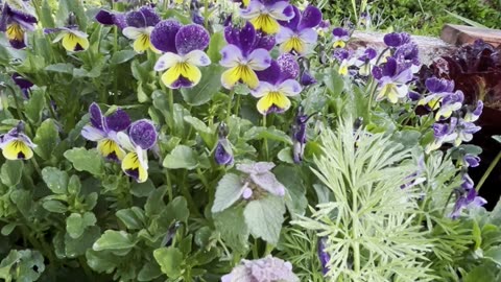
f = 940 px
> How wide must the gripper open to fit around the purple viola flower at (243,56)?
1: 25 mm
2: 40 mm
1
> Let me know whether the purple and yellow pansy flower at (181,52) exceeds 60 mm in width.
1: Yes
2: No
2
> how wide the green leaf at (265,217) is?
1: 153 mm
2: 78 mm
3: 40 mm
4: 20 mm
4
